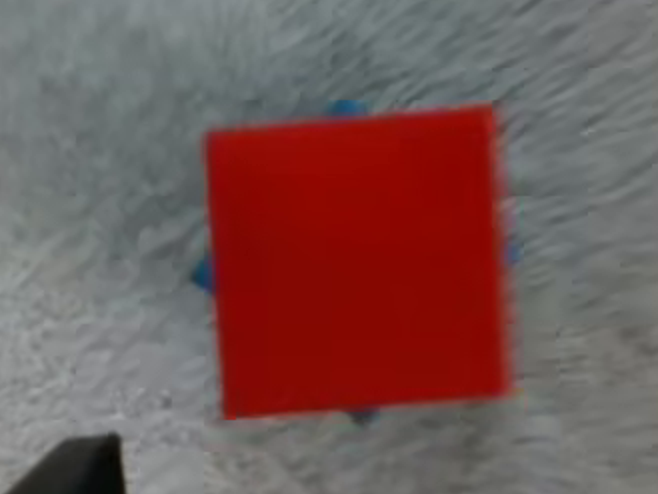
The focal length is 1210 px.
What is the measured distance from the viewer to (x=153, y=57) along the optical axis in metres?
0.220

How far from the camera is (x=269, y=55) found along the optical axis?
0.721 ft

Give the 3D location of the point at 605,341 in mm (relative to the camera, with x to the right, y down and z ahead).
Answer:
(51, 17, 226)

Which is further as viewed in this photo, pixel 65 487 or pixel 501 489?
pixel 501 489

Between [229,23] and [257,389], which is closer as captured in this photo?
[257,389]

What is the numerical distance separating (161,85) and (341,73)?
0.033 metres

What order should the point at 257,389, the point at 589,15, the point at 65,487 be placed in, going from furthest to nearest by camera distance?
1. the point at 589,15
2. the point at 257,389
3. the point at 65,487

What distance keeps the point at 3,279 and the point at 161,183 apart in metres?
0.034

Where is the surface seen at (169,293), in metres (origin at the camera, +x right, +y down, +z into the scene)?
(-0.030, 0.008, 0.227)

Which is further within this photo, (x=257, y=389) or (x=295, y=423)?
(x=295, y=423)

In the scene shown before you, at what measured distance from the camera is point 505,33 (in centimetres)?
21.8

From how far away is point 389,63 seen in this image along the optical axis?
219 millimetres

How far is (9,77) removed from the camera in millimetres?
221

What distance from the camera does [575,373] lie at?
22.7 centimetres

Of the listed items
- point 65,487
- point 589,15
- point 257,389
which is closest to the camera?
point 65,487

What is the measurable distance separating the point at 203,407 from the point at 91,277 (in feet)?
0.105

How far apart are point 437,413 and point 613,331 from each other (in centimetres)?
3.6

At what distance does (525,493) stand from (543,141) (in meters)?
0.066

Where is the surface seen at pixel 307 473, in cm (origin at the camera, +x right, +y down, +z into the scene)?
(-0.4, 4.2, 23.2)

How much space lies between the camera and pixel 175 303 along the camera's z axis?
227mm

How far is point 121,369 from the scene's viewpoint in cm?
22.9

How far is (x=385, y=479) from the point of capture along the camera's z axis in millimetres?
232
